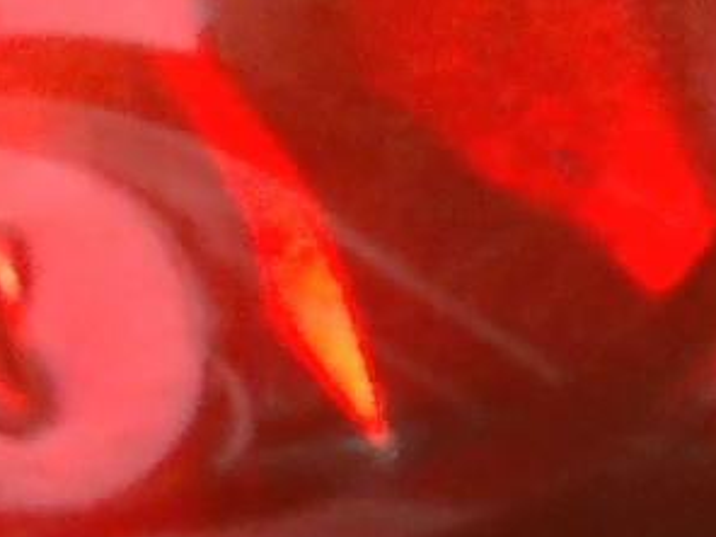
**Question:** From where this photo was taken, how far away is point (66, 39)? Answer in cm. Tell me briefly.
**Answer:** The estimated depth of point (66, 39) from the camera is 19.3 centimetres.

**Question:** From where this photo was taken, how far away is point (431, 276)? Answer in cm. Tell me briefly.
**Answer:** The estimated depth of point (431, 276) from the camera is 17.5 centimetres.

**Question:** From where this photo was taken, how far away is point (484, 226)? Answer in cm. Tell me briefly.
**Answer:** The estimated depth of point (484, 226) from the camera is 18.4 centimetres.

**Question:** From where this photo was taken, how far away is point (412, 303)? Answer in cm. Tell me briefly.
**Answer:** The estimated depth of point (412, 303) from the camera is 17.1 centimetres.

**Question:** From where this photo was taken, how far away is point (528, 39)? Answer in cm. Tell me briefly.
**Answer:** The estimated depth of point (528, 39) from the camera is 21.1 centimetres.

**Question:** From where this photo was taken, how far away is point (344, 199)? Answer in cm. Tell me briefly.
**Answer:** The estimated depth of point (344, 199) from the camera is 18.3 centimetres.

